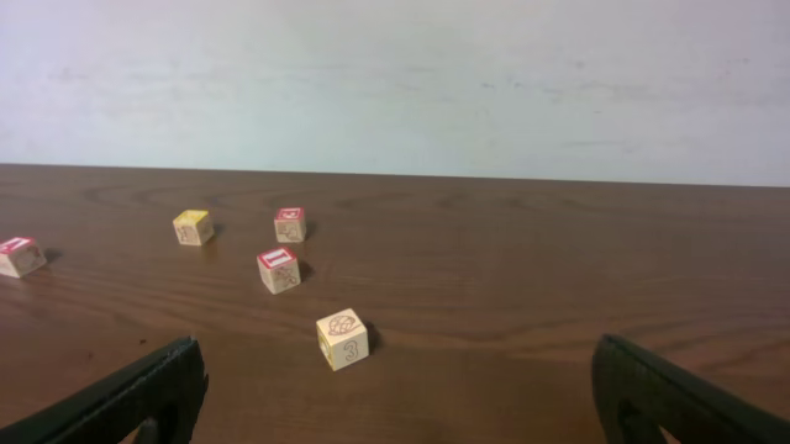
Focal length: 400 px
Operator: Starting a slow downward pan at the top of the picture, which would a viewer see before the other: the red-lettered block at pixel (289, 221) or the pale block at pixel (341, 327)?
Robot: the red-lettered block
Operator: In a depth map where nearer surfaces are rendered brighter, which of the pale block at pixel (341, 327) or the red-lettered block at pixel (289, 221) would appear brighter?
Robot: the pale block
Operator: If a fog effect that thickens with distance were added to this image, which of the pale block at pixel (341, 327) or the red-lettered block at pixel (289, 221) would look more washed out?
Robot: the red-lettered block
